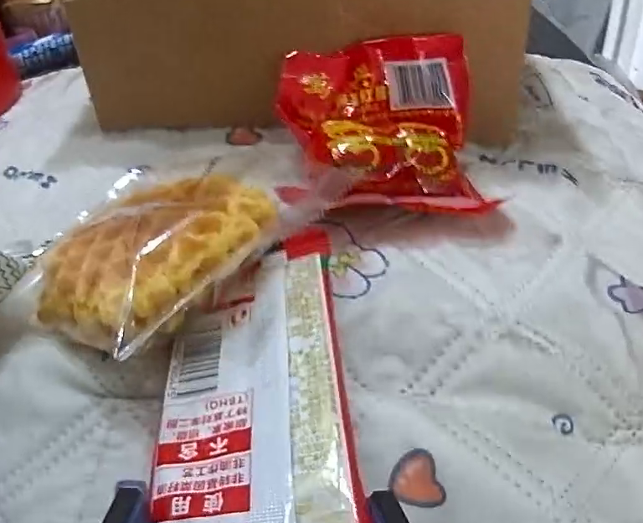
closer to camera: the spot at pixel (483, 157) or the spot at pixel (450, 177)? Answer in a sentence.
Out of the spot at pixel (483, 157) and the spot at pixel (450, 177), closest to the camera is the spot at pixel (450, 177).
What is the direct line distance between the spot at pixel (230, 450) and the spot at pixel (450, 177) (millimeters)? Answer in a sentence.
Measured in 3D, the distance from the spot at pixel (230, 450) to the spot at pixel (450, 177) is 143 millimeters.
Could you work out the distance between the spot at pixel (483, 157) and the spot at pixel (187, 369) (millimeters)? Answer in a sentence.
The estimated distance from the spot at pixel (187, 369) to the spot at pixel (483, 157) is 179 millimeters.
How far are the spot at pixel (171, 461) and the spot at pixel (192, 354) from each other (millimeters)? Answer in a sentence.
Between the spot at pixel (171, 461) and the spot at pixel (192, 354), the distance is 38 millimeters.
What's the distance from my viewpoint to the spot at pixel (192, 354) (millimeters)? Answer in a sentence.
The spot at pixel (192, 354) lies at roughly 149 millimeters from the camera.
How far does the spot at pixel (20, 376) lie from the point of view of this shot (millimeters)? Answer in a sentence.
Along the camera's viewing axis, the spot at pixel (20, 376) is 158 millimeters out.
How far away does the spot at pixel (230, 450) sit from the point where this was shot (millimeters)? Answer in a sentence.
Seen from the camera, the spot at pixel (230, 450) lies at a depth of 118 millimeters.
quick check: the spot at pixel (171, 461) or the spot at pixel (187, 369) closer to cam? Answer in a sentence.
Between the spot at pixel (187, 369) and the spot at pixel (171, 461), the nearer to the camera turns out to be the spot at pixel (171, 461).
